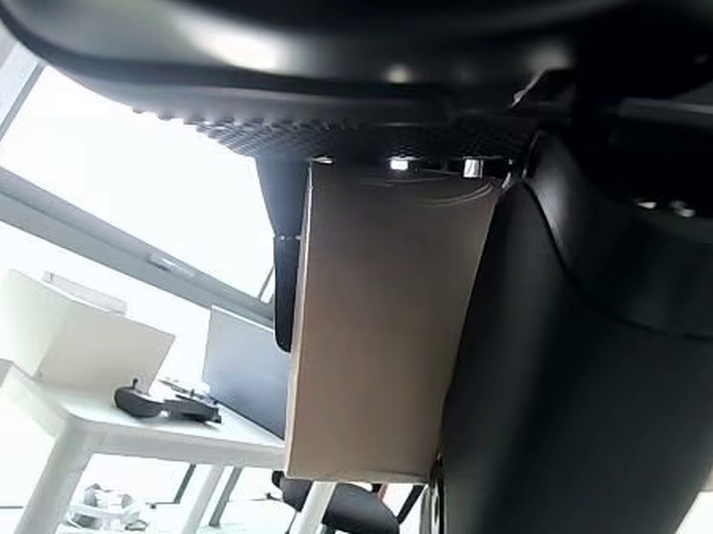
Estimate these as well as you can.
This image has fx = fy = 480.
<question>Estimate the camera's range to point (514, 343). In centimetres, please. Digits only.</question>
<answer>7.0</answer>
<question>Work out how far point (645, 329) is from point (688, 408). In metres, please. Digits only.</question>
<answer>0.015</answer>
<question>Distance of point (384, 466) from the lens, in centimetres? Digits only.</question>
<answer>9.6</answer>
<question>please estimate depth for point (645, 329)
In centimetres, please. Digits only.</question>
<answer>5.9</answer>
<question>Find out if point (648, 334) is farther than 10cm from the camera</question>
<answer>no</answer>
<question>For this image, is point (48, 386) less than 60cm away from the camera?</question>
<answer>no</answer>
